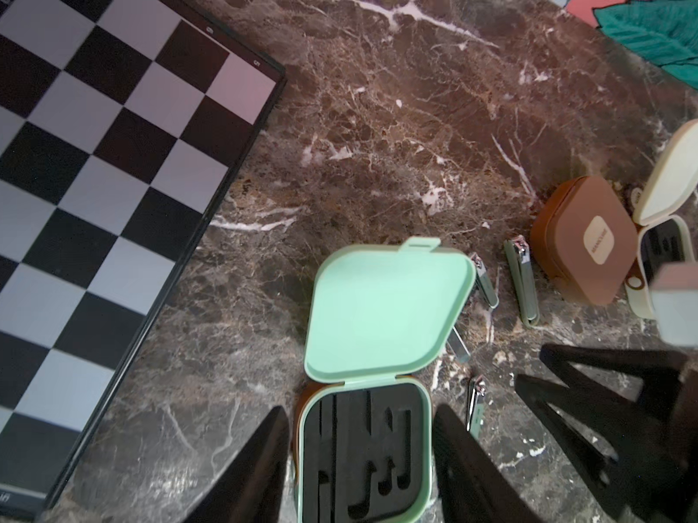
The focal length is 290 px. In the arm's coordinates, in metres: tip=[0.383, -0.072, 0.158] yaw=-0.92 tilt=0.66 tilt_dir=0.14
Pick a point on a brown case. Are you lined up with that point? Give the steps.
Brown case: at (581, 240)
Where the gripper would land if it went straight down: (301, 352)
Error right in the picture ~ 0.277 m
Error up in the picture ~ 0.081 m
Picture right, in the arm's axes = (cos(yaw), sin(yaw)) = (cos(-0.92), sin(-0.92)) = (0.606, -0.796)
Picture up, in the arm's axes = (-sin(yaw), cos(yaw)) = (0.796, 0.606)
Move = error right * picture right + error up * picture up = 0.277 * (0.606, -0.796) + 0.081 * (0.796, 0.606) = (0.232, -0.171) m
New position = tip + move = (0.383, -0.072) + (0.232, -0.171) = (0.615, -0.243) m
Length of the move = sqrt(0.232**2 + (-0.171)**2) = 0.288 m
Lined up (within 0.02 m)? 0.288 >= 0.02, so no
